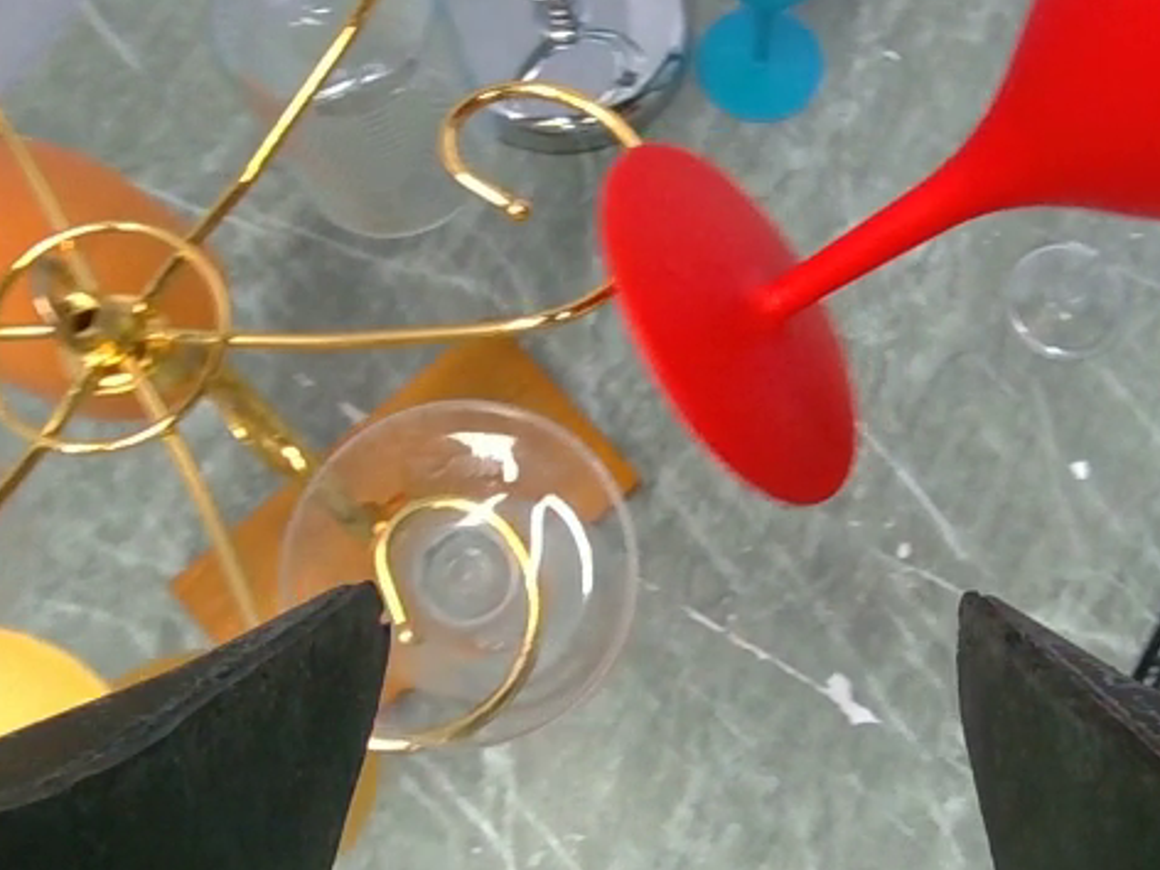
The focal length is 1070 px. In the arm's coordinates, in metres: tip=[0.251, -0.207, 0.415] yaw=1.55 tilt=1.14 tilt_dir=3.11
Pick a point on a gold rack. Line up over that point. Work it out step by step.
Gold rack: pixel (148, 360)
Going straight down, the gripper lands at: (672, 720)
Error right in the picture ≈ -0.122 m
Error up in the picture ≈ 0.069 m
Picture right, in the arm's axes = (cos(yaw), sin(yaw)) = (cos(1.55), sin(1.55)) = (0.021, 1.000)
Picture up, in the arm's axes = (-sin(yaw), cos(yaw)) = (-1.000, 0.021)
Move = error right × picture right + error up × picture up = -0.122 × (0.021, 1.000) + 0.069 × (-1.000, 0.021) = (-0.072, -0.121) m
Target = tip + move = (0.251, -0.207) + (-0.072, -0.121) = (0.179, -0.328) m
Length of the move = √((-0.072)² + (-0.121)²) = 0.141 m
Lined up before the move (within 0.02 m)? 0.141 ≥ 0.02, so no
